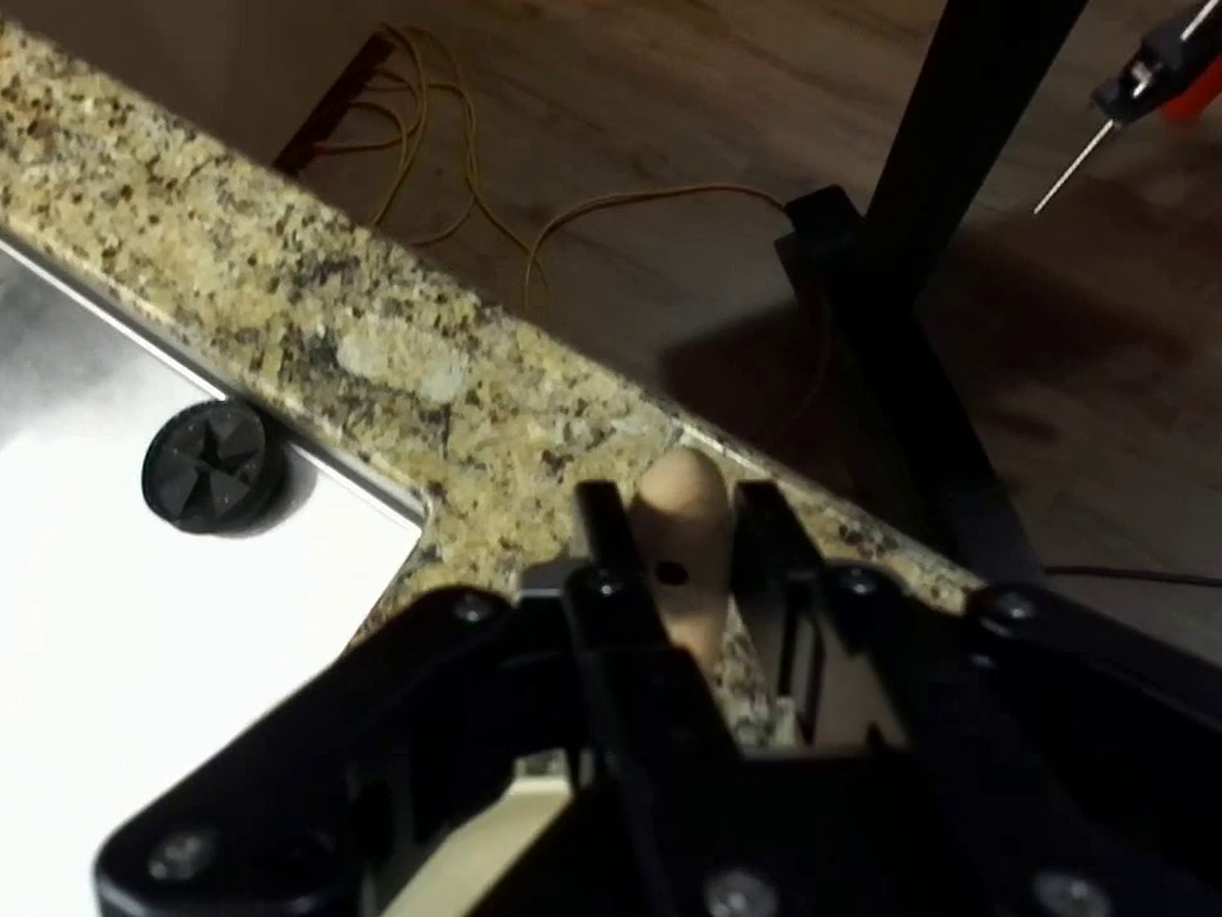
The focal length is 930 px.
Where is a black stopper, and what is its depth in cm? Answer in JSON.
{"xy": [210, 466], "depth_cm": 56.3}
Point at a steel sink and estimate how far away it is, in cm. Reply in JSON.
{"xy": [117, 611], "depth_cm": 58.0}
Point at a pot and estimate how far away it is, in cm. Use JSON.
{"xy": [486, 847], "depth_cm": 32.5}
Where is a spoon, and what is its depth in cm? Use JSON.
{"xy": [685, 503], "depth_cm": 16.2}
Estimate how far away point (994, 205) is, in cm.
128.7
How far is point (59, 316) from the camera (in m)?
0.636
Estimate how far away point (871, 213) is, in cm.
101.0
